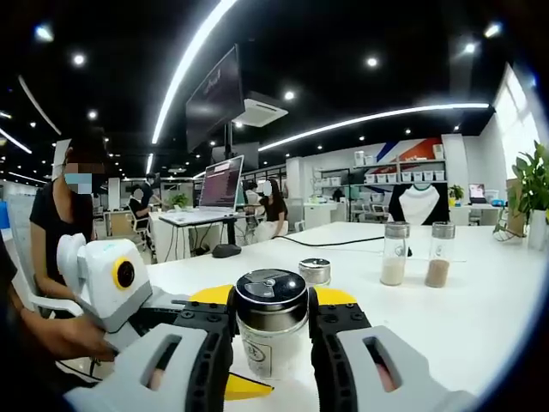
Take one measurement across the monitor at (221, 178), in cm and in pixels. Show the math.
Actual size ≈ 22.2 cm
Edges: (216, 207), (225, 160)
Apparent size = √((225 - 216)² + (207 - 160)²) = 48 px
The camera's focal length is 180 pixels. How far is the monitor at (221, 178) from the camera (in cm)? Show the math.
Depth = focal length · actual size / apparent size = 180 · 22.2 / 48 = 83.2 cm
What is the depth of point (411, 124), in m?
3.472
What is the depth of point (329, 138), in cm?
515.7
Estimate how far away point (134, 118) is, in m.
2.702
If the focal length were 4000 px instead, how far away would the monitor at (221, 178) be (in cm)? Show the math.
Depth = focal length · actual size / apparent size = 4000 · 22.2 / 48 = 1850.0 cm
